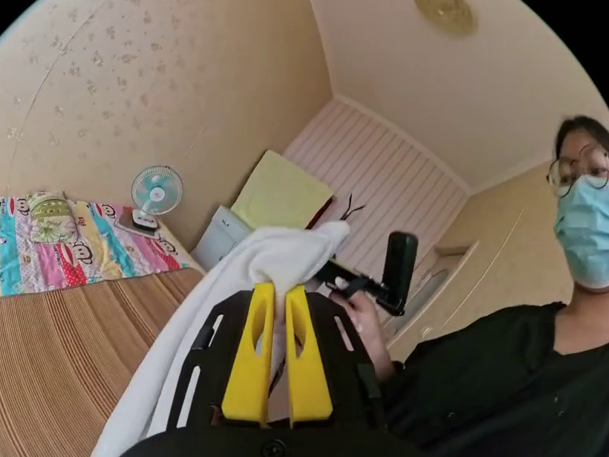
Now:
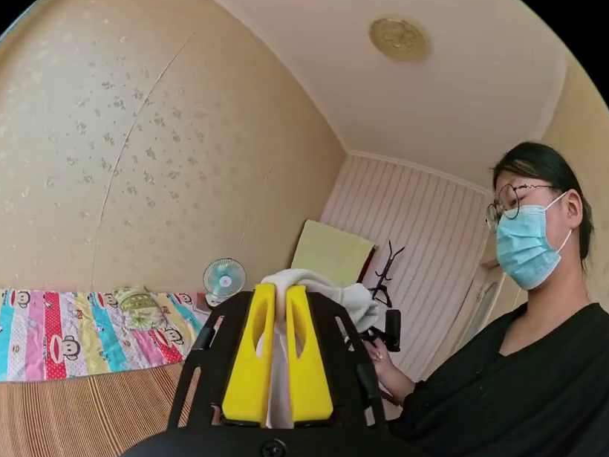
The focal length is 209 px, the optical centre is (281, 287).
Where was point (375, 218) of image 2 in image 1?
[342, 168]
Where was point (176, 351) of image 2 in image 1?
[81, 272]
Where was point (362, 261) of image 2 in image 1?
[316, 208]
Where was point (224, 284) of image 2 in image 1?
[155, 197]
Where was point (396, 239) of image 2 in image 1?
[357, 196]
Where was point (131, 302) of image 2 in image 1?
[43, 209]
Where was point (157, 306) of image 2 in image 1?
[71, 215]
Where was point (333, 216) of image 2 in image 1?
[297, 154]
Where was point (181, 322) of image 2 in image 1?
[96, 237]
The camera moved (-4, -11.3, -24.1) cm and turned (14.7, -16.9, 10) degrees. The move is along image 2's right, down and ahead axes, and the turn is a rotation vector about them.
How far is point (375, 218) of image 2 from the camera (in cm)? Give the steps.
Match in image 1: (342, 168)
Lens distortion: too large to triangulate
Depth ≈ 245.7 cm
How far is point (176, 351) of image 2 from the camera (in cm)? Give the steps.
Match in image 1: (81, 272)
Lens distortion: too large to triangulate
Depth ≈ 120.1 cm
